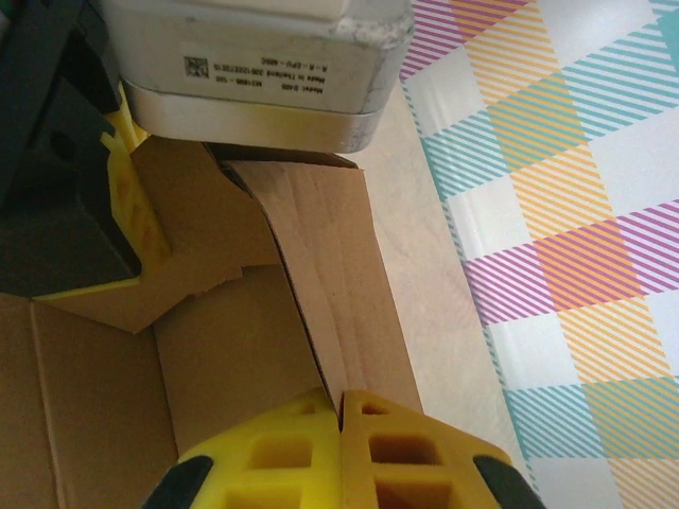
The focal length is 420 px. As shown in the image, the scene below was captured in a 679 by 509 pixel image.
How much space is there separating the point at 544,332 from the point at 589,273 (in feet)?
0.288

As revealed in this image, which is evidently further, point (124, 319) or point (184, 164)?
point (124, 319)

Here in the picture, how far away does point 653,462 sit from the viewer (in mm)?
450

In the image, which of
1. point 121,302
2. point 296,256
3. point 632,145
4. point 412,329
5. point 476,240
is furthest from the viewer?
point 476,240

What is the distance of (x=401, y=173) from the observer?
469mm

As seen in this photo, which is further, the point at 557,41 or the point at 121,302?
the point at 557,41

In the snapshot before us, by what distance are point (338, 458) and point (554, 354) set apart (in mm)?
516

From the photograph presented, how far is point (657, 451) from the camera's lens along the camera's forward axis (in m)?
0.446

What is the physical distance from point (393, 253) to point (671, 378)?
0.323 m

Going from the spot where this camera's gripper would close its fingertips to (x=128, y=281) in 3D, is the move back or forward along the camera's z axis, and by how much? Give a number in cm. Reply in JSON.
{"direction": "forward", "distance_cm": 2.0}

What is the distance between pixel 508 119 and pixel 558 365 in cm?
30.1

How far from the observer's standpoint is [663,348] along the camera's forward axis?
43.3 cm

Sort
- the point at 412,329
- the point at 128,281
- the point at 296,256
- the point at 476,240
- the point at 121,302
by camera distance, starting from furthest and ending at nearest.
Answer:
the point at 476,240, the point at 412,329, the point at 121,302, the point at 128,281, the point at 296,256

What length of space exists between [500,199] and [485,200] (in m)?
0.018

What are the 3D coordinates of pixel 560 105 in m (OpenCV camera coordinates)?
(0.254, -0.169, 0.464)

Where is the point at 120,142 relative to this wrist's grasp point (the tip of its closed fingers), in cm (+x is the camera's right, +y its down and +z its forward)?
(-5.4, -6.3, 1.0)

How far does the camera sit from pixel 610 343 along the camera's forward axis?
0.461 m

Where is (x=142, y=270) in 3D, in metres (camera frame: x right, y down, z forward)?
(-0.053, 0.004, 0.116)

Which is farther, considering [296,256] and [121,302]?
[121,302]

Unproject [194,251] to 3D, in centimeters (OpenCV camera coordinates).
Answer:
(-4.5, -0.1, 13.4)

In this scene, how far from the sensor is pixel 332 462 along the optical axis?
2.42 inches

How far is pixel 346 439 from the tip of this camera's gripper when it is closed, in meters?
0.026

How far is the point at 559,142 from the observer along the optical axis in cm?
46.8

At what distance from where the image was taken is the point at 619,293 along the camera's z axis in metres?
0.451

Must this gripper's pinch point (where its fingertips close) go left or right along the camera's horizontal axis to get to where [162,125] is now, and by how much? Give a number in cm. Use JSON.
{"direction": "left", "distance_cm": 2.9}

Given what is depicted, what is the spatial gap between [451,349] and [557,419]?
0.190m

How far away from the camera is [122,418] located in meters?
0.150
